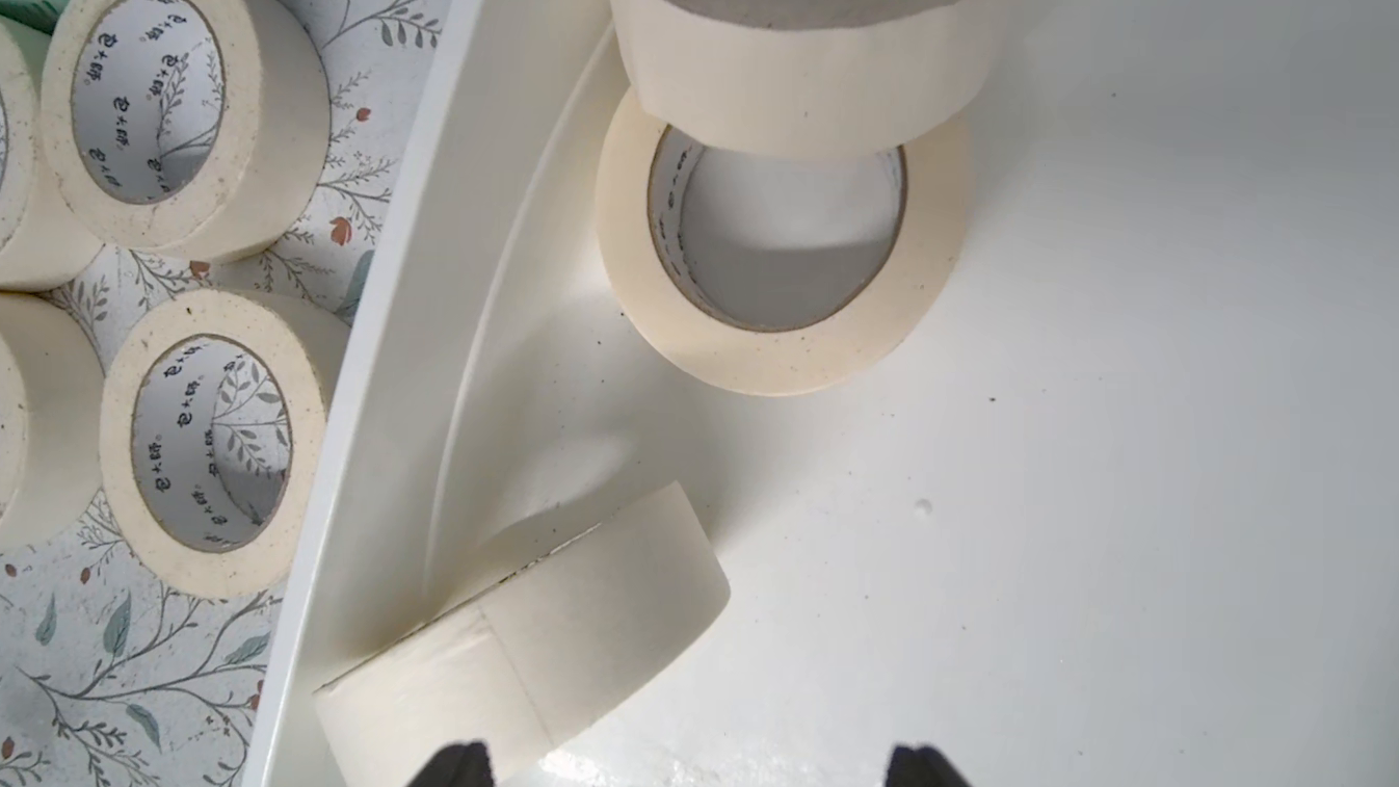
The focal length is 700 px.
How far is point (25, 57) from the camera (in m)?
0.306
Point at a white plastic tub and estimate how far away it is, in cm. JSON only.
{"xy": [1247, 533], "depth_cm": 22.0}
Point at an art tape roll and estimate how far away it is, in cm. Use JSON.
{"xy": [187, 92], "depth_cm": 33.0}
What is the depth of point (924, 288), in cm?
21.4
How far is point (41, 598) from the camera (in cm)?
35.0
